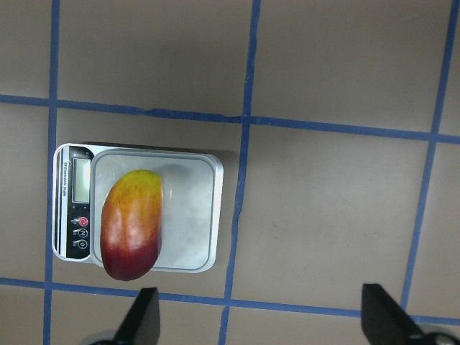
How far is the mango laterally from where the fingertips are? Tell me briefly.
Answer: From here, 0.113 m left.
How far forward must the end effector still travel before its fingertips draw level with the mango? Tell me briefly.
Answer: Something like 0.173 m.
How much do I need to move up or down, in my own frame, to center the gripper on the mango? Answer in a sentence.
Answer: Move 0.003 m up.
